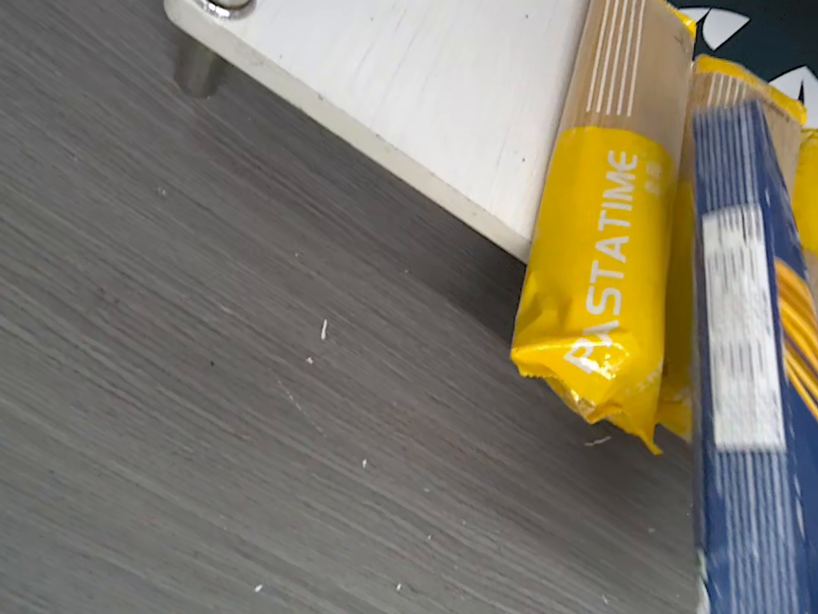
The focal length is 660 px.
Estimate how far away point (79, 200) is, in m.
0.303
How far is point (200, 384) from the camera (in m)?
0.304
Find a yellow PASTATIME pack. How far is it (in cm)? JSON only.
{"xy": [591, 314], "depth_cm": 29.5}
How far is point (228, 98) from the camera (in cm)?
35.8
